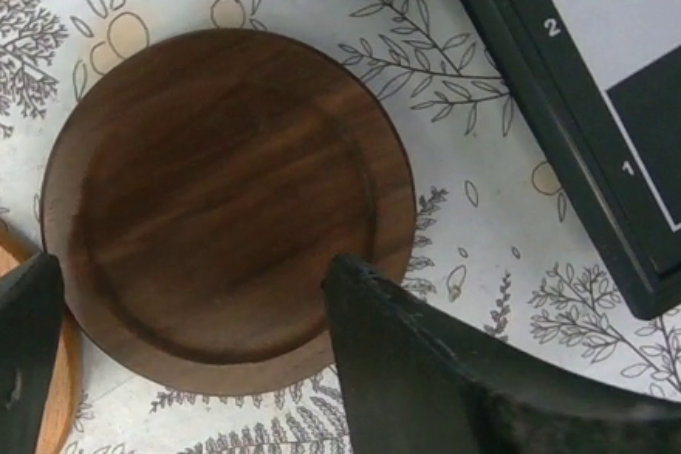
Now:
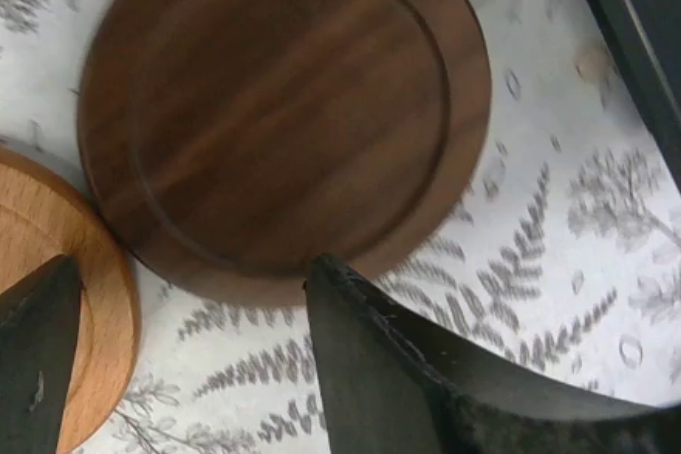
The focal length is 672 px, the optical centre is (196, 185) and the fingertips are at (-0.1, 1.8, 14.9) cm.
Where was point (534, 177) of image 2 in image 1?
[496, 282]
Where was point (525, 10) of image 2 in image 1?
[479, 125]
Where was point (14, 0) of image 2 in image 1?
[28, 90]
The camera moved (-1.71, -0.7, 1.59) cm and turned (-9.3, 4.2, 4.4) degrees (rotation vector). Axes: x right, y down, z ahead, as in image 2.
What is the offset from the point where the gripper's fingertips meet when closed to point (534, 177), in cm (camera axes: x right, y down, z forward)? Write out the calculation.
Same point in image 1: (496, 282)
Lens distortion: small
Corrected for the turn = (496, 282) rotated by (9.3, -4.2, -4.4) degrees = (439, 151)
Disparity in x = 439 - 534 = -95 px
Pixels from centre = 439 - 196 = 243 px
Depth = (focal length * move right - pixels from centre * move ahead) / disparity = (672 * (-1.71) - 243 * 1.59) / (-95) = (-1149.12 - 386.37) / (-95) = -1535.49 / (-95) = 16.2 cm
Right of the camera = (x - centre x) * depth / focal length = (534 - 196) * 16.2 / 672 = 8.1 cm
Down from the camera = (y - centre y) * depth / focal length = (177 - 185) * 16.2 / 672 = -0.2 cm
From the fingertips = (right, down, depth) - fingertips = (8.1, -0.2, 16.2) - (-0.1, 1.8, 14.9) = (8.2, -2.0, 1.3) cm
If I closed now, would that point be between the fingertips? no
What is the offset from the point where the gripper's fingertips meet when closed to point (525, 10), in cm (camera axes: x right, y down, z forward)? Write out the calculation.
Same point in image 1: (479, 125)
Lens distortion: small
Corrected for the turn = (479, 125) rotated by (9.3, -4.2, -4.4) degrees = (421, -4)
Disparity in x = 421 - 525 = -104 px
Pixels from centre = 421 - 196 = 225 px
Depth = (focal length * move right - pixels from centre * move ahead) / disparity = (672 * (-1.71) - 225 * 1.59) / (-104) = (-1149.12 - 357.75) / (-104) = -1506.87 / (-104) = 14.5 cm
Right of the camera = (x - centre x) * depth / focal length = (525 - 196) * 14.5 / 672 = 7.1 cm
Down from the camera = (y - centre y) * depth / focal length = (10 - 185) * 14.5 / 672 = -3.8 cm
From the fingertips = (right, down, depth) - fingertips = (7.1, -3.8, 14.5) - (-0.1, 1.8, 14.9) = (7.2, -5.6, -0.4) cm
If I closed now, would that point be between the fingertips? no
